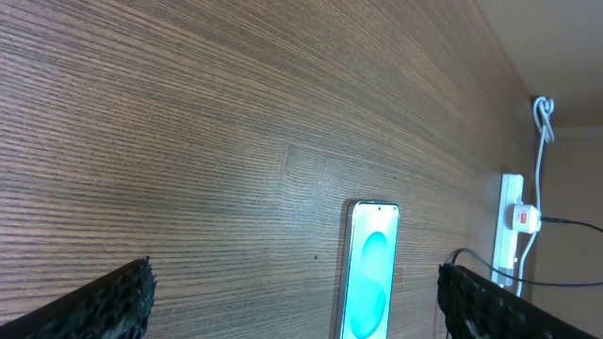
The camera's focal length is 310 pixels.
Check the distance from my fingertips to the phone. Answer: The separation between the fingertips and the phone measures 0.181 meters.
